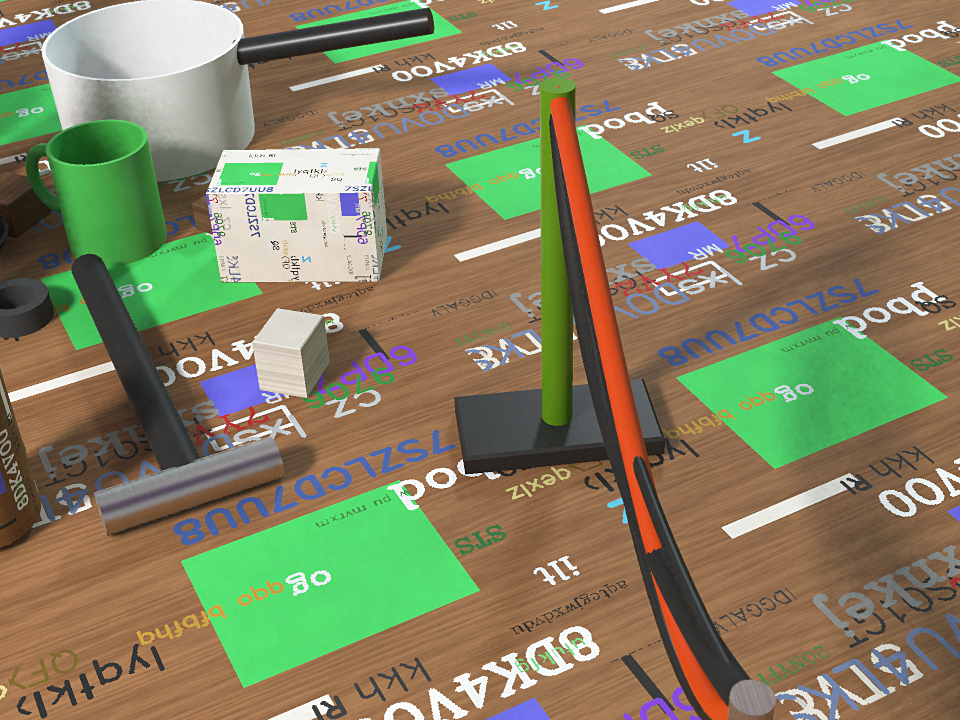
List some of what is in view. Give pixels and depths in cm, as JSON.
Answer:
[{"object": "block", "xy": [20, 204], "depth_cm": 108.0}]

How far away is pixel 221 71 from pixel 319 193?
224 mm

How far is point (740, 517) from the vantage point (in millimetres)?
803

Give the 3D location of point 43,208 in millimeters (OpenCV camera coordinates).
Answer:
(-356, -123, 1106)

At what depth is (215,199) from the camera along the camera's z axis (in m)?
0.980

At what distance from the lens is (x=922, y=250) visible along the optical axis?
1.029 m

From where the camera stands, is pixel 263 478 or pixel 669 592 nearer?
pixel 669 592

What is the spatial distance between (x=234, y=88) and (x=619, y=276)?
383 mm

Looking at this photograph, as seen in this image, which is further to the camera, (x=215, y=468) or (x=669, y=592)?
(x=215, y=468)

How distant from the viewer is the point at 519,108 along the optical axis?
1.241 m

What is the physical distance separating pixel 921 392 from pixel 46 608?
562 mm

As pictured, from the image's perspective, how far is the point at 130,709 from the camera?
0.704 meters

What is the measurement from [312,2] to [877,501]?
0.903m

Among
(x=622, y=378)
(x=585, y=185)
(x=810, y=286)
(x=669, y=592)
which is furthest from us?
(x=810, y=286)

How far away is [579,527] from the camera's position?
80.1cm

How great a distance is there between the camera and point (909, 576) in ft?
2.496

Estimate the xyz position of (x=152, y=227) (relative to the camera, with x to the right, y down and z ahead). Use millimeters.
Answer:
(-254, -103, 1052)

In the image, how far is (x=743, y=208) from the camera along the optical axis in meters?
1.087
